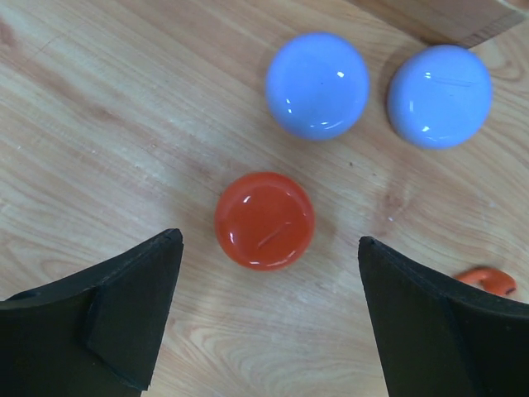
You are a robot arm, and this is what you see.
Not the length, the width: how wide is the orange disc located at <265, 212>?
Roughly 48 mm.

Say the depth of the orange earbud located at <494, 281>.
Roughly 179 mm.

